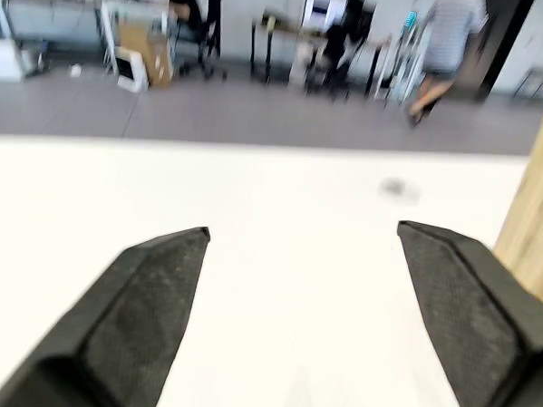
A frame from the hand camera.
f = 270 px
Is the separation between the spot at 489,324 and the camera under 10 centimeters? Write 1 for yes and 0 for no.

1

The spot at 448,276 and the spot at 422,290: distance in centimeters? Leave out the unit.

1.7

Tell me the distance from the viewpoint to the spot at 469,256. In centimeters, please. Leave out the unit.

6.1

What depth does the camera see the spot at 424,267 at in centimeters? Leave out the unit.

7.8

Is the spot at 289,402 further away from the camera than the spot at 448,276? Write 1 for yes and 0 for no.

1

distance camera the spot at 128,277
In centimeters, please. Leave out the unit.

6.1

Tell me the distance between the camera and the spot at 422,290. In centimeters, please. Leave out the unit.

8.0

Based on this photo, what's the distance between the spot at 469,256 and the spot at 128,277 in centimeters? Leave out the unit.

7.8

